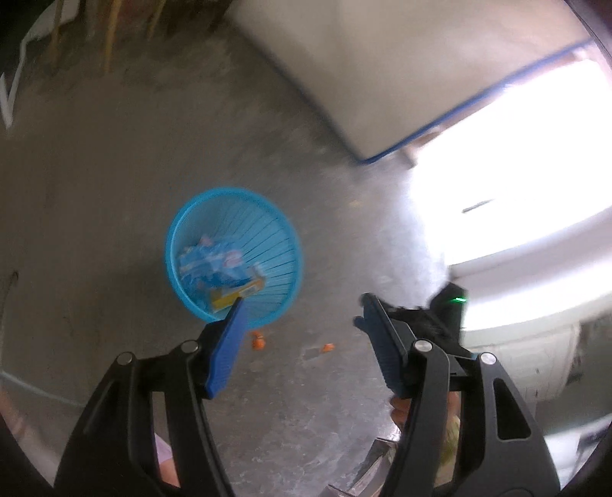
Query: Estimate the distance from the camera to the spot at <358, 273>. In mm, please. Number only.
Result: 870
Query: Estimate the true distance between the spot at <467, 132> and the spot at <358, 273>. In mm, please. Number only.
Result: 2017
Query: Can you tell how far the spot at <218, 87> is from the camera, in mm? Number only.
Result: 743
